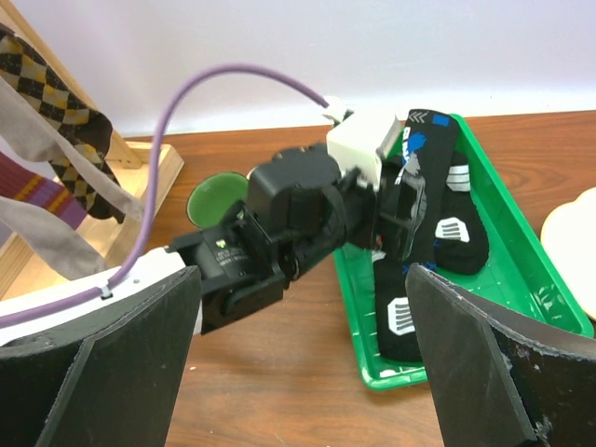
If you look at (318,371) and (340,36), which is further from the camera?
(340,36)

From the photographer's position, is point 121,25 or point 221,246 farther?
point 121,25

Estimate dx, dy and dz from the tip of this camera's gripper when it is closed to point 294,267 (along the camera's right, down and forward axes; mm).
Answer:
(-8, 16, 178)

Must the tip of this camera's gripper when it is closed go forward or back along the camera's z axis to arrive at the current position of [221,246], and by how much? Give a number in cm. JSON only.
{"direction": "forward", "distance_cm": 15.8}

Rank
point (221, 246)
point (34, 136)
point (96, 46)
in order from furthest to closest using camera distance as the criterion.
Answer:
point (96, 46)
point (34, 136)
point (221, 246)

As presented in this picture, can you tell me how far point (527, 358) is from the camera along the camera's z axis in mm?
68

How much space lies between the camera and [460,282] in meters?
0.489

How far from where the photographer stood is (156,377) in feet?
0.349

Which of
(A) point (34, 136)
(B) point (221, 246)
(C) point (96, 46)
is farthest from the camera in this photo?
(C) point (96, 46)

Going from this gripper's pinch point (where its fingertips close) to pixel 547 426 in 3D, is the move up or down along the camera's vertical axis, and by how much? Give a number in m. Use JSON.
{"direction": "down", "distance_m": 0.018}

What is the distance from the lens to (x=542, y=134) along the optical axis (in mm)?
592

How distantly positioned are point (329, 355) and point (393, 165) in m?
0.304

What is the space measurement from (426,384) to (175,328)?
396mm

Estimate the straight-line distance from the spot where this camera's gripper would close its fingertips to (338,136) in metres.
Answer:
0.226

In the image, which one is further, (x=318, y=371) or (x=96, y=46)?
(x=96, y=46)

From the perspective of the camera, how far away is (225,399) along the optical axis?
47.7 cm

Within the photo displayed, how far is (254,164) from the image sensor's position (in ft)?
2.293

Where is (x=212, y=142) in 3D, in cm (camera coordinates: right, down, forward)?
(-19.4, -18.2, 76.4)

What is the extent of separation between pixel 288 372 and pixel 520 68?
23.56 inches

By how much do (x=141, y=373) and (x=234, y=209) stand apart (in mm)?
249

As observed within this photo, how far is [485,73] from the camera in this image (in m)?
0.611

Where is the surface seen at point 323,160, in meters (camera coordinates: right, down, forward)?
(0.015, -0.055, 0.296)

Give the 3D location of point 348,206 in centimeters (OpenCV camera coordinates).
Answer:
(4.4, -2.3, 37.0)

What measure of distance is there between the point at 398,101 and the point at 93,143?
516 mm

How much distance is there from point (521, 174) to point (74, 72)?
87.3 centimetres

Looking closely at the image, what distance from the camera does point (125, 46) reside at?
2.241 feet

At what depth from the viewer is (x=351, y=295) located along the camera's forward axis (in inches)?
17.93
